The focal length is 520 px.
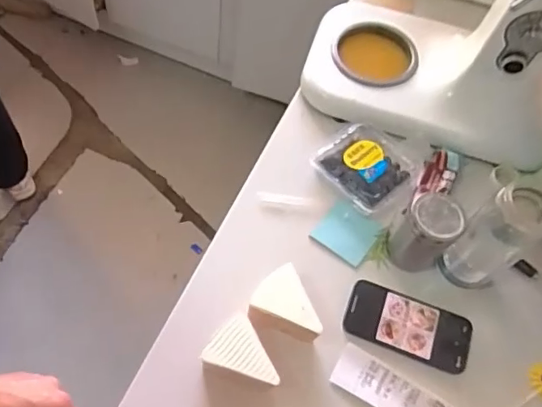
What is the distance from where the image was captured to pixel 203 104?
5.811ft

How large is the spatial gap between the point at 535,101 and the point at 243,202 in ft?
1.37

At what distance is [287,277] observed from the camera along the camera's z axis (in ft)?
2.05

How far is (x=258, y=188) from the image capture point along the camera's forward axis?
0.74 m

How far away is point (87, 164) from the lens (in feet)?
5.32

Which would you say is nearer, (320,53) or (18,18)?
(320,53)

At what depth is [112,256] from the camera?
5.001 feet

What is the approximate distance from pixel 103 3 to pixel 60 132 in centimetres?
48.9

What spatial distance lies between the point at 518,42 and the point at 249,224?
0.42 meters

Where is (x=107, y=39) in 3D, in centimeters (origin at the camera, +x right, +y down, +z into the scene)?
(-60.0, -60.2, 184.6)

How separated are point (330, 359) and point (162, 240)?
3.295ft

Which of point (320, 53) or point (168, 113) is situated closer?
point (320, 53)

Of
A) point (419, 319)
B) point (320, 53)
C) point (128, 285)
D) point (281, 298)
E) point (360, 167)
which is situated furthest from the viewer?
point (128, 285)

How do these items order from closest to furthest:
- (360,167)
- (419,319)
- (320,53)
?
(419,319), (360,167), (320,53)

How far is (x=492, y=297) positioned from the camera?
28.10 inches

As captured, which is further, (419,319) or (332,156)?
(332,156)

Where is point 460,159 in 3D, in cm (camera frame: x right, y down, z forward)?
(27.3, -6.4, 79.4)

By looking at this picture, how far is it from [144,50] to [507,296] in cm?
150.4

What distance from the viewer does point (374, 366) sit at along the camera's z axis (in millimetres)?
636

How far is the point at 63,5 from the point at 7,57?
28.6cm

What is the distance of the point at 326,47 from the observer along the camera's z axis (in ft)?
2.78

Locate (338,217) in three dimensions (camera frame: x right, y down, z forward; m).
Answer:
(0.090, 0.020, 0.720)

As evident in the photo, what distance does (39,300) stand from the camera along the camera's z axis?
1.46m
